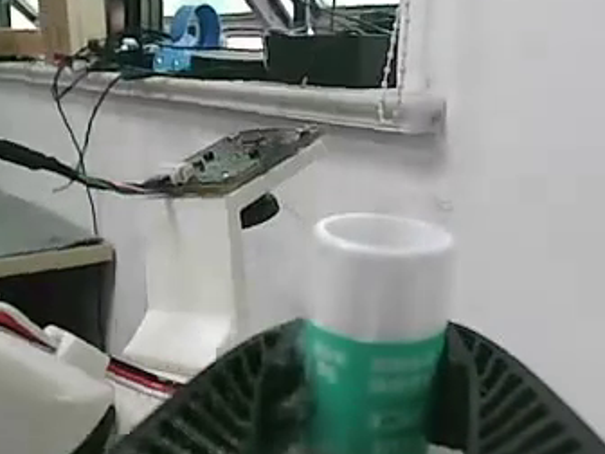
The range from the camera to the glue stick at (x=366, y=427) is 11.6 cm.
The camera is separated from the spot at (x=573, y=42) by 54.7 cm.
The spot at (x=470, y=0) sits 62.4 cm from the camera.
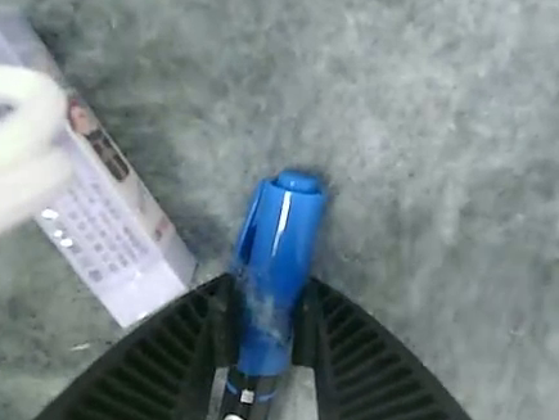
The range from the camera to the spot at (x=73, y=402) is 9.2 cm.
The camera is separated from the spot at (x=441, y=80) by 11.9 cm.
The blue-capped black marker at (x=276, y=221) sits 12.1 cm from the camera.
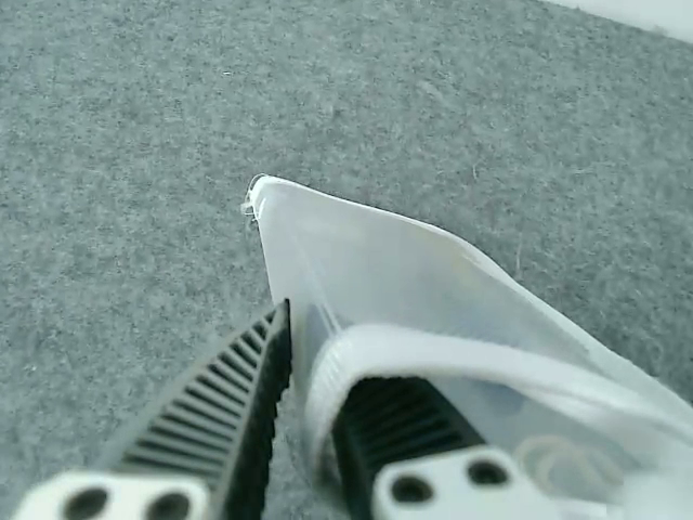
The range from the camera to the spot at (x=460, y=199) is 30.3 cm.
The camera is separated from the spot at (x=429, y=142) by 31.5 cm.
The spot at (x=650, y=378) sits 27.6 cm from the camera.
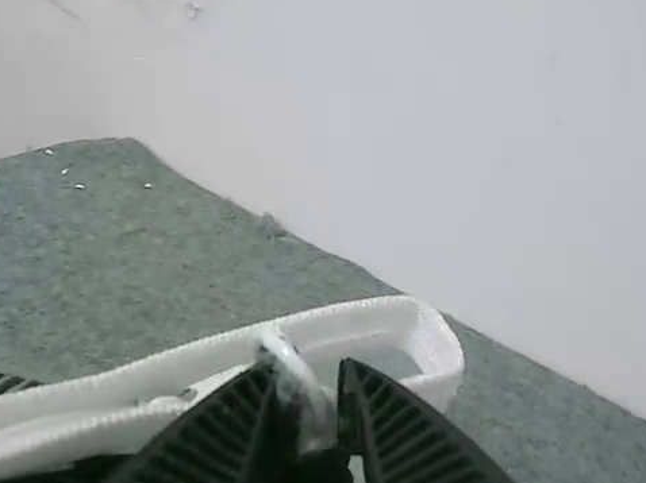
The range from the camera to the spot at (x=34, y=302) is 44.4 cm.
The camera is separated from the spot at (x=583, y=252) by 44.7 cm.
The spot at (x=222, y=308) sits 46.6 cm from the camera.
